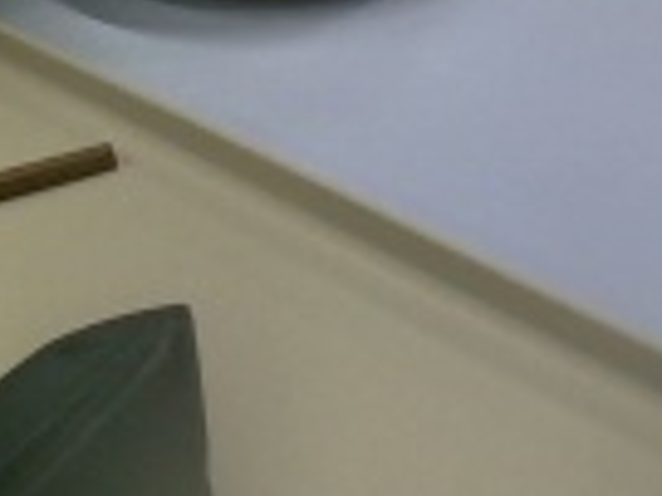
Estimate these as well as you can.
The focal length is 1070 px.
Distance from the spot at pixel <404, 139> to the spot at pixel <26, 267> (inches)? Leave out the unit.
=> 4.7
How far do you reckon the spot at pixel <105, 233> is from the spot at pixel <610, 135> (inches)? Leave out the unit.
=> 6.2
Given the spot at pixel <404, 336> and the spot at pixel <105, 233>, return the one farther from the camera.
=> spot at pixel <105, 233>
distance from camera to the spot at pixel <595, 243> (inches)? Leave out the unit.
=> 11.7
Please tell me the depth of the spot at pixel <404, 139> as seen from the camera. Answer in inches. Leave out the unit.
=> 13.9
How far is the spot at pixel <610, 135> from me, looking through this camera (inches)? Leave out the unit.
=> 13.5
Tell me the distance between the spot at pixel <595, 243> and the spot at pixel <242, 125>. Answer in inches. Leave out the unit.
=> 5.2
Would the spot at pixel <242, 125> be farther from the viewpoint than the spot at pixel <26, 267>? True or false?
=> true
